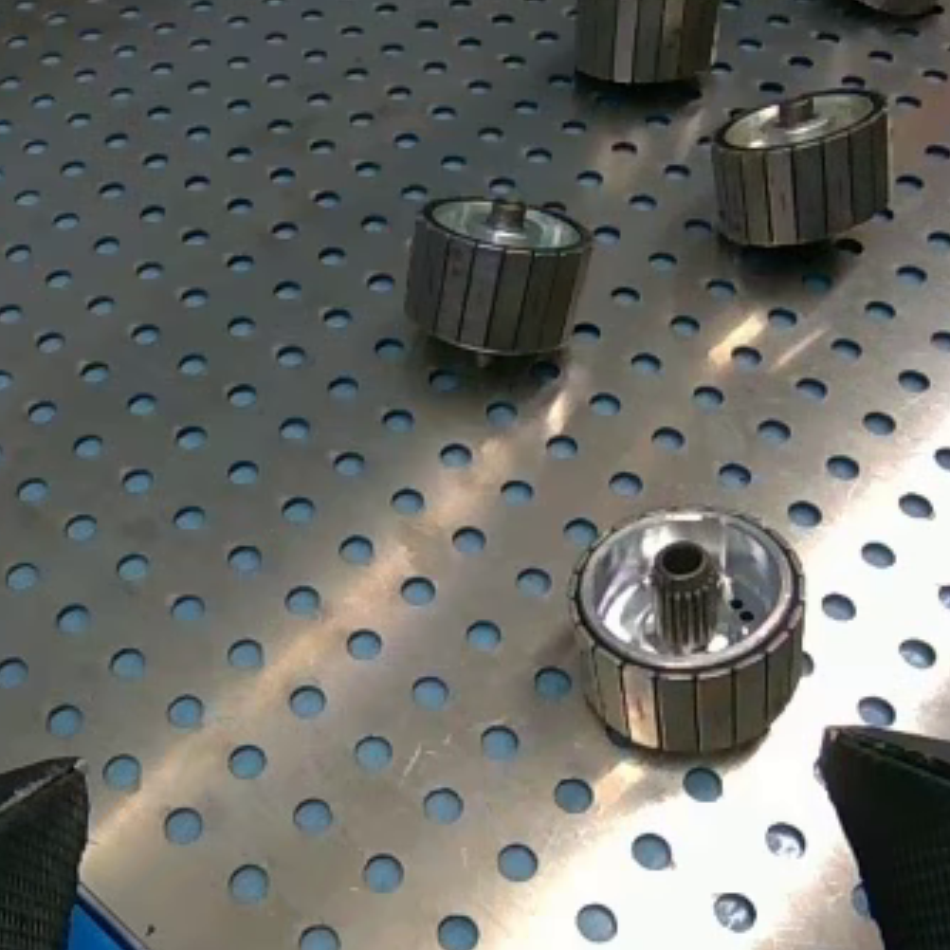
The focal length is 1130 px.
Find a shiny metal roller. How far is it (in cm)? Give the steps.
Location: (647, 9)
Endpoints: (578, 14), (718, 14)
Size in pixels = 718 - 578 = 140 px
Actual size ≈ 3.6 cm
Depth = focal length · actual size / size in pixels = 1130 · 3.6 / 140 = 29.1 cm
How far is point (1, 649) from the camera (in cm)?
20.8
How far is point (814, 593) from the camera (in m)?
0.208
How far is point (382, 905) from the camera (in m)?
0.177
